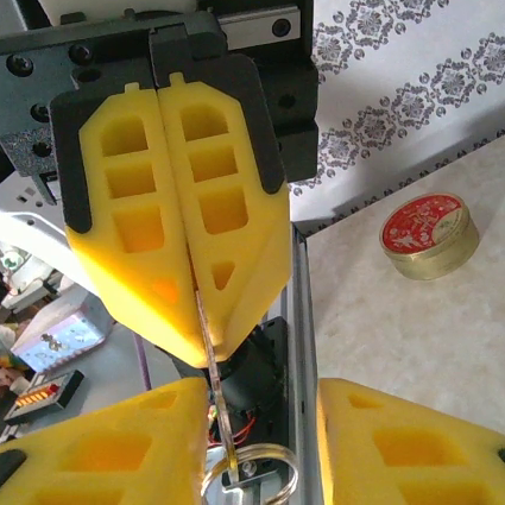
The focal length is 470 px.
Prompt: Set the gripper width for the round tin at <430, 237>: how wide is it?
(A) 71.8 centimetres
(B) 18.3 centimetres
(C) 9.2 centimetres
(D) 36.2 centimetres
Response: C

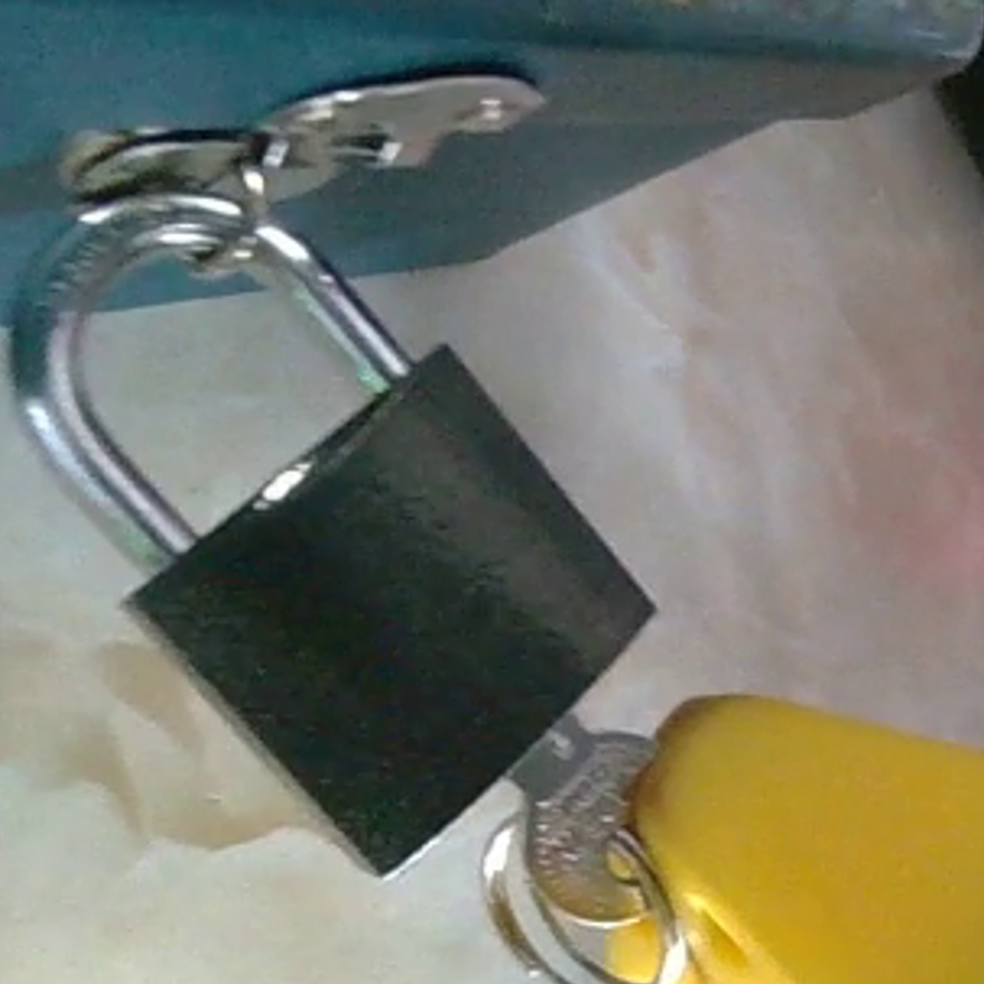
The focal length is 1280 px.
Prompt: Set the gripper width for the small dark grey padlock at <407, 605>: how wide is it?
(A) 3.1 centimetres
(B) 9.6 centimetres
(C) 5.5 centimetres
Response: A

